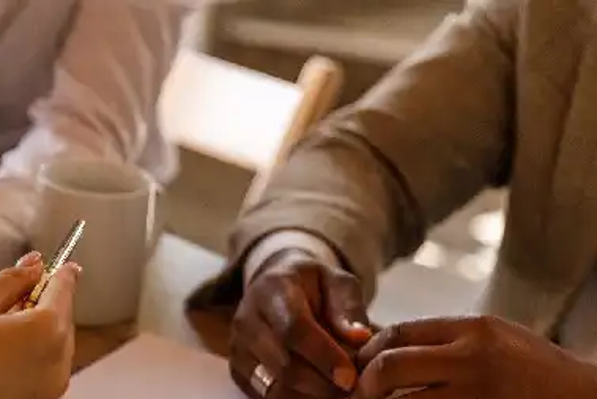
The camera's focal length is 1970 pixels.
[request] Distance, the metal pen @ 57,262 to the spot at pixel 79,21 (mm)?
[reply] My estimate is 461 millimeters.
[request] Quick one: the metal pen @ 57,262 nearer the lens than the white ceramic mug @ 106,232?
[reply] yes
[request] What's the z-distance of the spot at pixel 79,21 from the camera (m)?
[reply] Maybe 1.605 meters.
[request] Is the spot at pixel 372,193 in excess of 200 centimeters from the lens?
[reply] no
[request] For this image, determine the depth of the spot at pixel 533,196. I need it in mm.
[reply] I'd estimate 1506 millimeters.
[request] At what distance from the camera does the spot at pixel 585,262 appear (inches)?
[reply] Depth: 58.1 inches.
